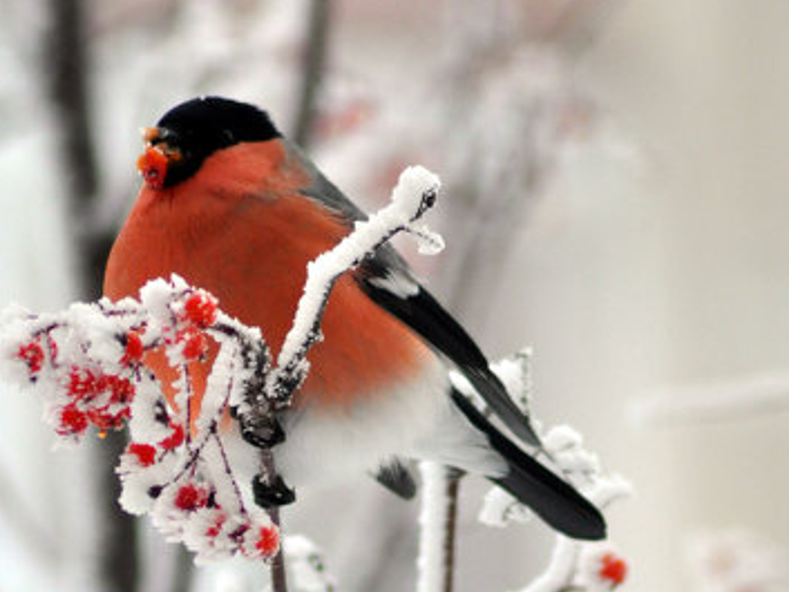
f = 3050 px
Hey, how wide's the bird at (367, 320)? 62 millimetres
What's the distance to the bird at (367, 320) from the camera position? 744 millimetres
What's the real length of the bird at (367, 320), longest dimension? 148 millimetres
